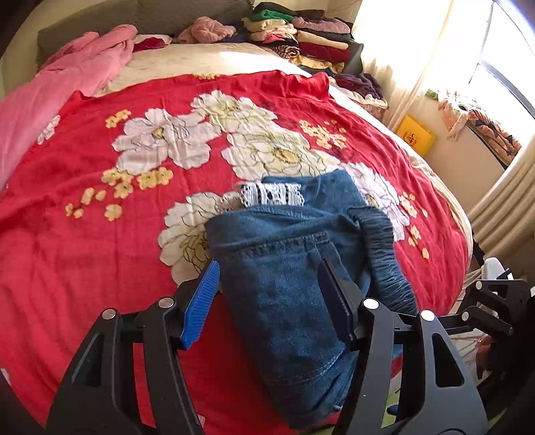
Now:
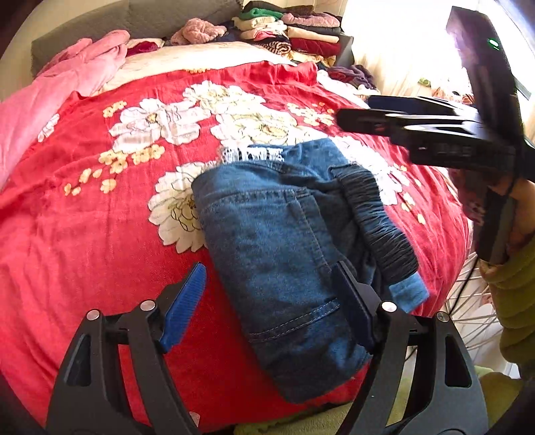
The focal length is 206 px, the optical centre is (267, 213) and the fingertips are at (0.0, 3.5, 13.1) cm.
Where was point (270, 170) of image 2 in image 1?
[290, 218]
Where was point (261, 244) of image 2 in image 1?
[281, 302]
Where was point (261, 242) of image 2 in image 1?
[282, 300]
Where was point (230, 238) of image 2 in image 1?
[250, 296]
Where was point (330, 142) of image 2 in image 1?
[346, 174]
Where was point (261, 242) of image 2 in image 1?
[282, 299]
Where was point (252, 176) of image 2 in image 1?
[271, 222]
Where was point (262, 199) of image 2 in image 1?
[281, 251]
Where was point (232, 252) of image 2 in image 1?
[253, 312]
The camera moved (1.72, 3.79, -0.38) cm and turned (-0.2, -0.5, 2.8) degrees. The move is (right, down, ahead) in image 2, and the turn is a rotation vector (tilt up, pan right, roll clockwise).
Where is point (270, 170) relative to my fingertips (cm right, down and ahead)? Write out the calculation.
Match in image 1: (290, 218)
Lens distortion: small
With the camera's turn undone = (290, 218) rotated by (0.2, 0.5, -2.8) degrees = (292, 216)
Disparity in y = 216 - 170 = 46 px
Pixels from centre = 216 - 213 = 3 px
Depth = (focal length * move down - pixels from centre * move ahead) / disparity = (206 * 3.79 - 3 * (-0.38)) / 46 = (780.74 - (-1.14)) / 46 = 781.88 / 46 = 17.0 cm
Right of the camera = (x - centre x) * depth / focal length = (270 - 267) * 17.0 / 206 = 0.2 cm
Down from the camera = (y - centre y) * depth / focal length = (170 - 213) * 17.0 / 206 = -3.5 cm
From the fingertips = (right, down, depth) - fingertips = (0.2, -3.5, 17.0) - (0.0, 3.5, 13.1) = (0.2, -7.0, 3.9) cm
Between the fingers? no
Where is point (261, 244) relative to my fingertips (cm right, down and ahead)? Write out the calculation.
Match in image 1: (281, 302)
Lens distortion: too large to triangulate
Depth: about 13.0 cm
Right of the camera = (x - centre x) * depth / focal length = (261 - 267) * 13.0 / 206 = -0.4 cm
Down from the camera = (y - centre y) * depth / focal length = (244 - 213) * 13.0 / 206 = 2.0 cm
From the fingertips = (right, down, depth) - fingertips = (-0.4, 2.0, 13.0) - (0.0, 3.5, 13.1) = (-0.4, -1.5, -0.1) cm
Between the fingers? maybe
